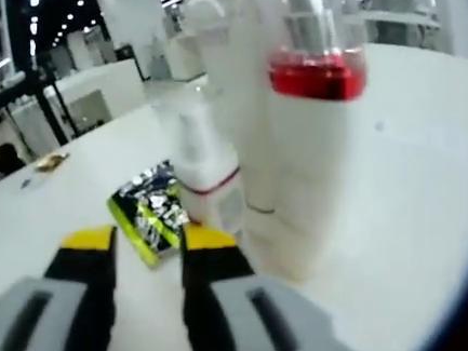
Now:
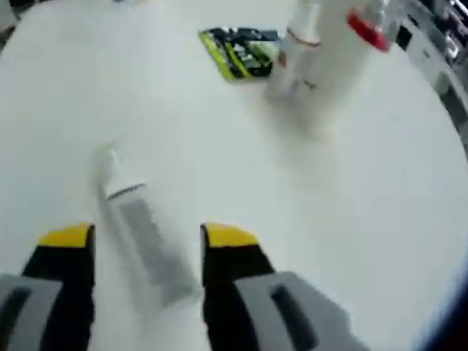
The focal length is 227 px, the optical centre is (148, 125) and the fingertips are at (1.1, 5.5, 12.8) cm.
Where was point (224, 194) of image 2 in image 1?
out of view
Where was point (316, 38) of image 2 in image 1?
[222, 166]
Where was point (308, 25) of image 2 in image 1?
[203, 154]
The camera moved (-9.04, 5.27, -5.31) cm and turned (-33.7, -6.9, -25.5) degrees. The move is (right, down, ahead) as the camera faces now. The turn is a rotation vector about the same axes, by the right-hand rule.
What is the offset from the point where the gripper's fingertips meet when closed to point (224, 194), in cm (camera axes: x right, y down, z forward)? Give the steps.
In image 1: out of view, so can't triangulate
Estimated depth ≈ 16.0 cm
Right of the camera ≈ 5.7 cm
Down from the camera ≈ 5.2 cm
From the fingertips = (right, down, depth) - fingertips = (5.7, 5.2, 16.0) - (1.1, 5.5, 12.8) = (4.6, -0.3, 3.2) cm
Between the fingers? no
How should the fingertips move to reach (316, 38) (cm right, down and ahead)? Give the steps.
In image 1: (222, 166)
Lens distortion: too large to triangulate
Estimated depth ≈ 15.0 cm
Right of the camera ≈ 14.9 cm
Down from the camera ≈ -7.8 cm
From the fingertips = (right, down, depth) - fingertips = (14.9, -7.8, 15.0) - (1.1, 5.5, 12.8) = (13.8, -13.3, 2.2) cm
Between the fingers? no
